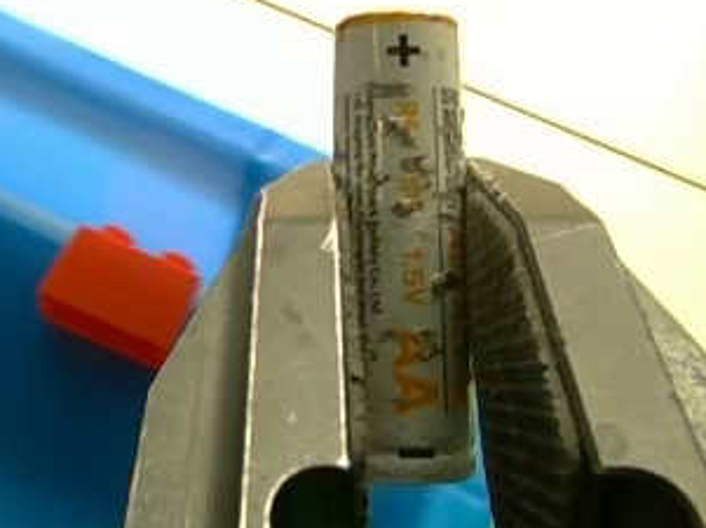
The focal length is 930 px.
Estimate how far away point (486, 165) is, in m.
0.095
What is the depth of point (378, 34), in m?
0.098
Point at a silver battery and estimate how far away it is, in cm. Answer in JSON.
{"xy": [399, 158], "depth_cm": 9.4}
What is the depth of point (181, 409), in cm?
6.4
